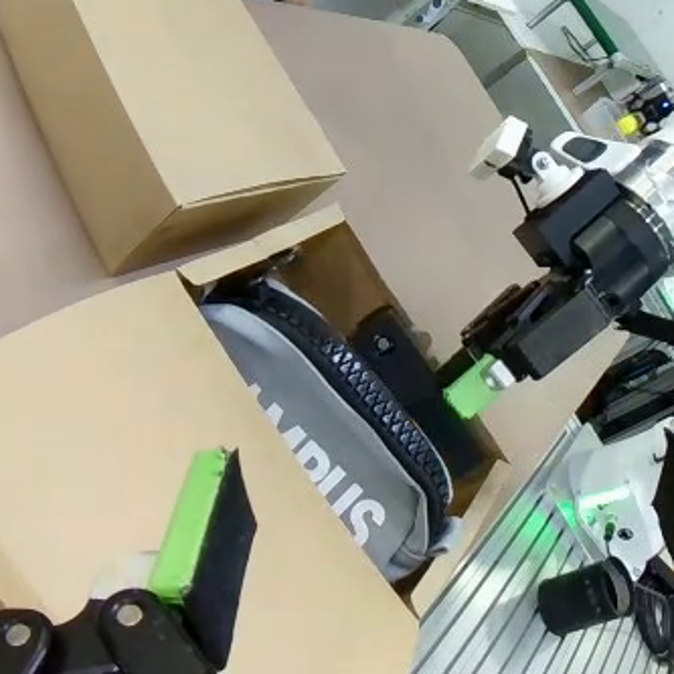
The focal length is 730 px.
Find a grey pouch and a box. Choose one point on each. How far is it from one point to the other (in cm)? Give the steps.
Grey pouch: at (363, 450), depth ~ 41.1 cm
Box: at (187, 144), depth ~ 43.3 cm
Gap in the image plane ~ 21.1 cm
Depth gap = 43.3 - 41.1 = 2.2 cm
Distance = sqrt(gap in the image plane**2 + depth gap**2) = sqrt(21.1**2 + 2.2**2) = 21.2 cm
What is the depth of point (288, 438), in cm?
39.1
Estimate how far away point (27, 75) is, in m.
0.448
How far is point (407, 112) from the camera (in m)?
0.925
